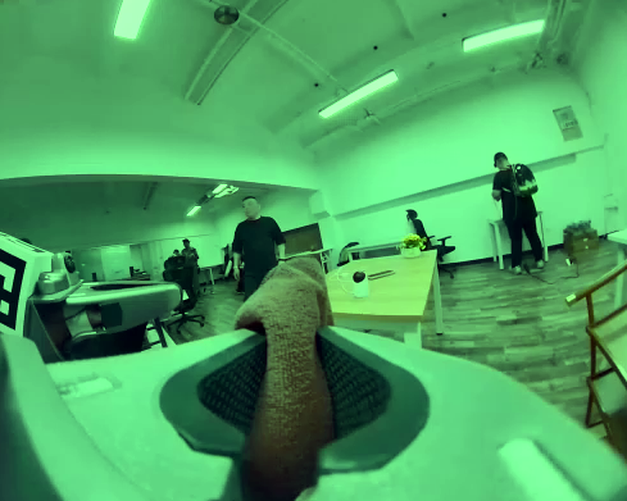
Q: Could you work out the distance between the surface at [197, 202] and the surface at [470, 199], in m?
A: 6.75m
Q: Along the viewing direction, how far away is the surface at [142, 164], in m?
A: 1.57m
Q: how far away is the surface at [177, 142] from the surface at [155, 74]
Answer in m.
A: 1.01m
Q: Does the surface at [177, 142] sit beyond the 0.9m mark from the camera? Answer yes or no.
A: yes
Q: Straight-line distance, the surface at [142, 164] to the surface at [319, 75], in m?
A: 2.66m
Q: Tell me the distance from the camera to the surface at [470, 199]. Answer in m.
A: 2.77m
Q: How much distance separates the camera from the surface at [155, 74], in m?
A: 1.39m
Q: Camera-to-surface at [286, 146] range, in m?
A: 3.52m
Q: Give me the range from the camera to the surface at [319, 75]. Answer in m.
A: 2.17m
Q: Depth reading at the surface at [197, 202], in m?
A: 5.20m
